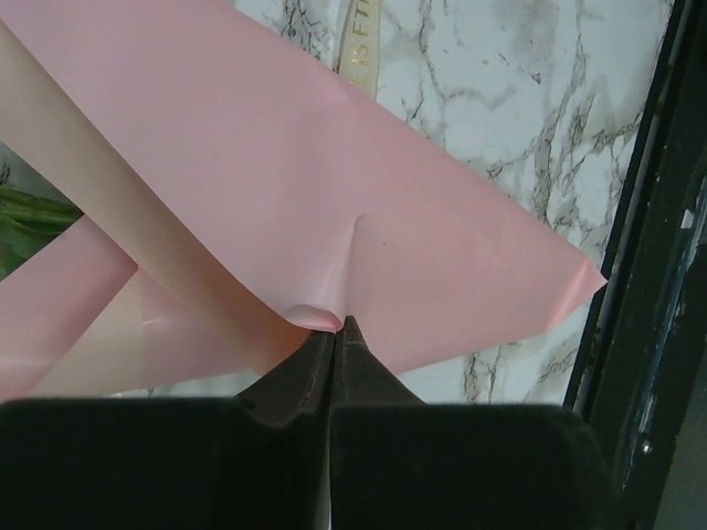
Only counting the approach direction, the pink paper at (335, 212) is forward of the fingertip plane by 2 centimeters.
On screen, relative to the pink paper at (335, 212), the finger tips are lower.
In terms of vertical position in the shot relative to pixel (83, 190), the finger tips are further down.
